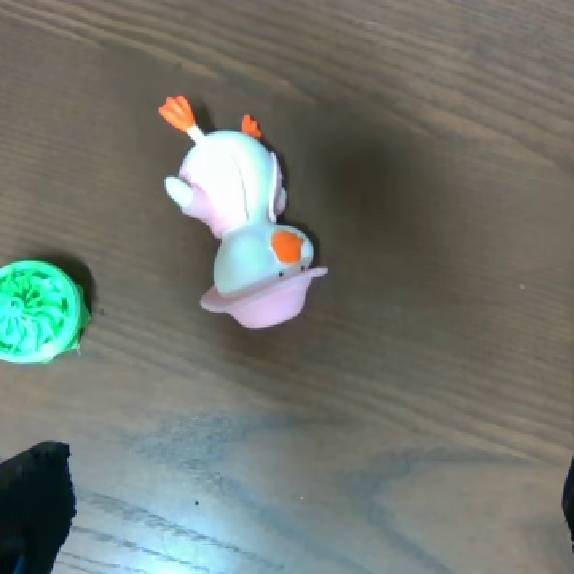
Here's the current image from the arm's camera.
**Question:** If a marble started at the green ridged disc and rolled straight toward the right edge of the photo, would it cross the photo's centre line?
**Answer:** yes

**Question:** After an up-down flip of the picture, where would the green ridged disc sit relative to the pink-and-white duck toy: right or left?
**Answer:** left

